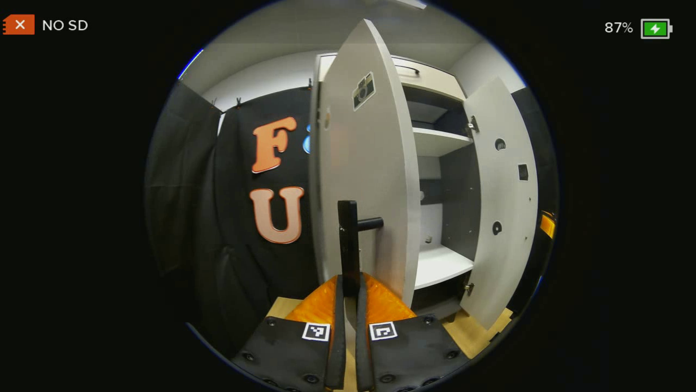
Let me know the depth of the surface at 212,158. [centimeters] 87.8 centimeters.
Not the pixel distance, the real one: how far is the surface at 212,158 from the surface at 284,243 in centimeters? 82.1 centimeters.
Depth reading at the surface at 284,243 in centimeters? 84.8 centimeters.
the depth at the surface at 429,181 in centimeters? 55.1 centimeters.
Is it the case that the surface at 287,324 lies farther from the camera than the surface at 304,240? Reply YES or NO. NO.
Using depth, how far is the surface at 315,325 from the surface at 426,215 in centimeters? 57.9 centimeters.
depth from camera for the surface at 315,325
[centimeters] 6.9 centimeters.
